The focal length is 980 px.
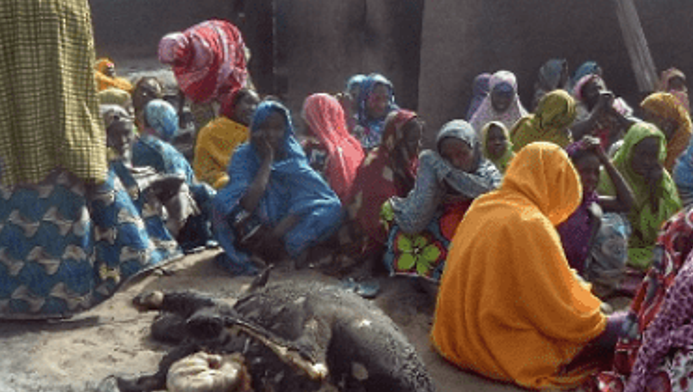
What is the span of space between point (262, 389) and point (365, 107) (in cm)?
509

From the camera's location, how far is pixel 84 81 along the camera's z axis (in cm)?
532

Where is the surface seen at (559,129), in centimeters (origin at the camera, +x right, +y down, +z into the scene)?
(164, -51, 743)

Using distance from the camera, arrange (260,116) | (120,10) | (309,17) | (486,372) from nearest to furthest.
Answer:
(486,372) < (260,116) < (309,17) < (120,10)

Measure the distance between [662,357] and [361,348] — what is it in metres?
1.36

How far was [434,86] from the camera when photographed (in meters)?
10.3

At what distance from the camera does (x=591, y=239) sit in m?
5.91

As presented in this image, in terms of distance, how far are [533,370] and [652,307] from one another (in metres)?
0.76

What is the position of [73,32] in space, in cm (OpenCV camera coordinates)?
(-143, -86, 525)

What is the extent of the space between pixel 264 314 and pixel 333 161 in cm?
355

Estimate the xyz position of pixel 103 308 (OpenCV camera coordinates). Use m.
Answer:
(-1.37, 0.64, 5.68)

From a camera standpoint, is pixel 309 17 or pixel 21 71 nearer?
pixel 21 71

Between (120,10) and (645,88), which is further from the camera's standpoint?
(120,10)

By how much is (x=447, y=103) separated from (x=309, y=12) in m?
3.39

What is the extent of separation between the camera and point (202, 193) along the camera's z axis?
24.6ft

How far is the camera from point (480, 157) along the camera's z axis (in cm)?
603

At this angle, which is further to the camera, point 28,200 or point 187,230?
point 187,230

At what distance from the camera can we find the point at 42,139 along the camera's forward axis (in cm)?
510

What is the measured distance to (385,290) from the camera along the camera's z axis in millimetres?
6393

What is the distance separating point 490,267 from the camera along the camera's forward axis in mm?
4865

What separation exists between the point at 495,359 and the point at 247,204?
2.45m

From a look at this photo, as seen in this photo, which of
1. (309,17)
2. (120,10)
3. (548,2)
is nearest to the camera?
(548,2)

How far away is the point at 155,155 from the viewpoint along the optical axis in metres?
7.26
